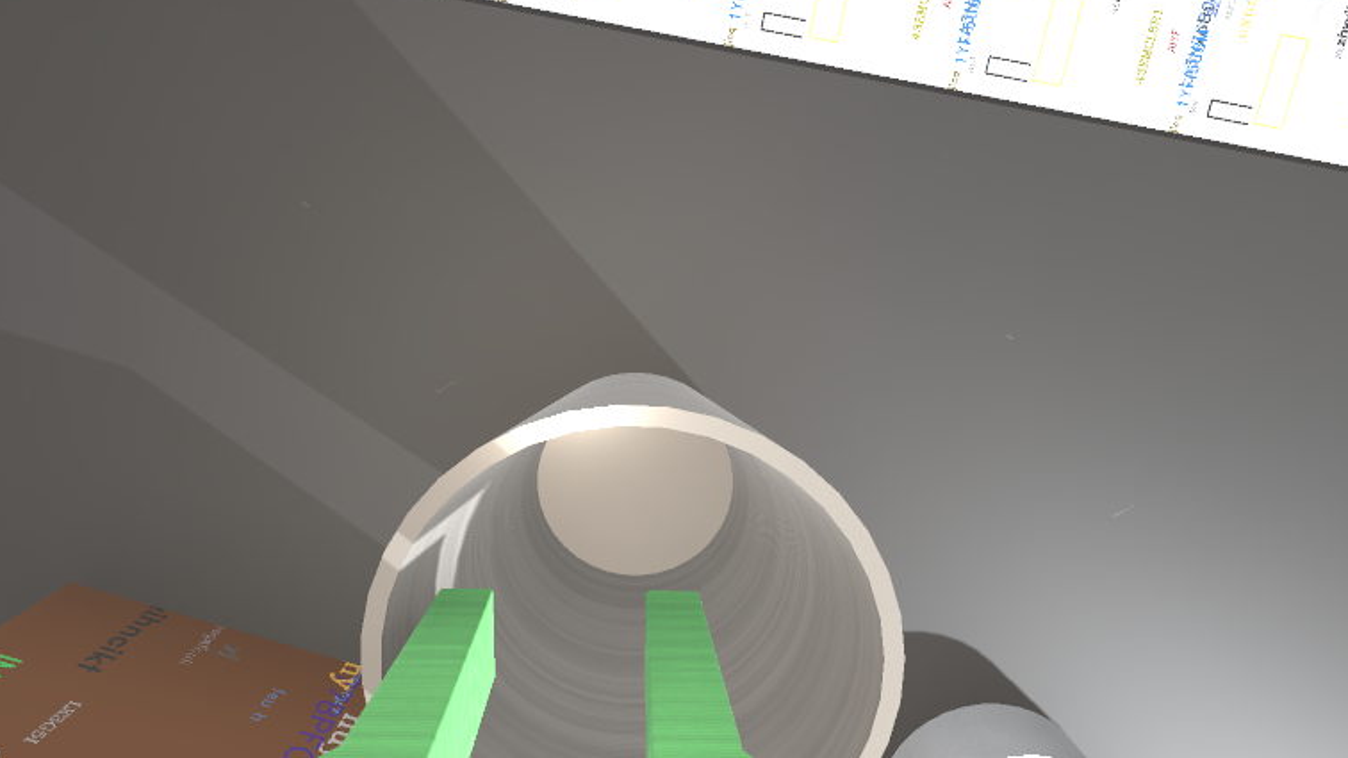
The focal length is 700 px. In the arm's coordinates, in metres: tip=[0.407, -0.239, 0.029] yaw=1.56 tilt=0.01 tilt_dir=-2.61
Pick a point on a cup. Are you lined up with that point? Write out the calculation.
Cup: at (632, 537)
Where the gripper would land: (594, 490)
Offset right in the picture ≈ 0.010 m
Offset up in the picture ≈ -0.013 m
Picture right, in the arm's axes = (cos(yaw), sin(yaw)) = (cos(1.56), sin(1.56)) = (0.011, 1.000)
Picture up, in the arm's axes = (-sin(yaw), cos(yaw)) = (-1.000, 0.011)
Move = offset right · picture right + offset up · picture up = 0.010 · (0.011, 1.000) + (-0.013) · (-1.000, 0.011) = (0.013, 0.010) m
Target = tip + move = (0.407, -0.239) + (0.013, 0.010) = (0.420, -0.229) m
Distance to move = √(0.013² + 0.010²) = 0.016 m
Lined up (within 0.02 m)? 0.016 < 0.02, so yes
